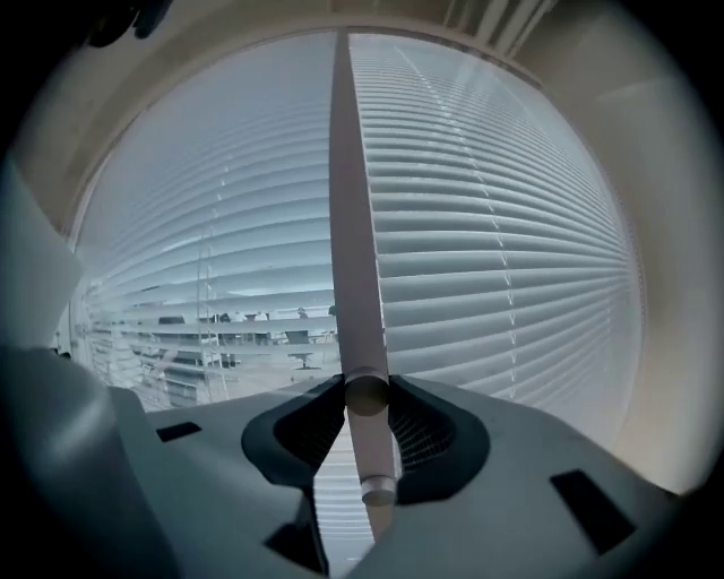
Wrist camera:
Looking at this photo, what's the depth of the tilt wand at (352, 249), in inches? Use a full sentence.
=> In camera coordinates, the tilt wand at (352, 249) has a depth of 4.4 inches.
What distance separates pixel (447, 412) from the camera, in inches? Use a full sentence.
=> Pixel (447, 412) sits 2.2 inches from the camera.
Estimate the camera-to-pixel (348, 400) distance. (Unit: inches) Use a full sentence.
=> From where the picture was taken, pixel (348, 400) is about 3.9 inches away.
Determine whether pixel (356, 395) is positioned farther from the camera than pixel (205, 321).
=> No
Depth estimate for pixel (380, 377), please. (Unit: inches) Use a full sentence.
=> Relative to the camera, pixel (380, 377) sits at a depth of 3.9 inches.
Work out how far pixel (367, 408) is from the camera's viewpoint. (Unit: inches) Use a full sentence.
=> The distance from the camera to pixel (367, 408) is 3.9 inches.
